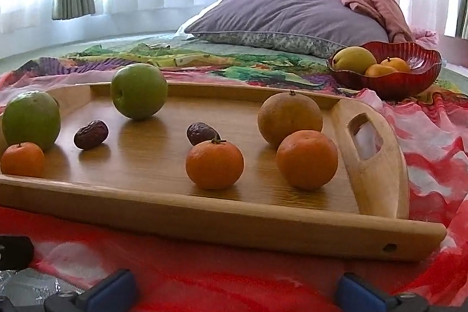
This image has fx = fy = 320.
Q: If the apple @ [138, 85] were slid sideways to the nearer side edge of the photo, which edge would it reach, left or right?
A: left
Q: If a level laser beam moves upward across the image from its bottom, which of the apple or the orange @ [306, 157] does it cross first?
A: the orange
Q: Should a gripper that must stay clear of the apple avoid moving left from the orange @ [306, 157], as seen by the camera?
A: yes
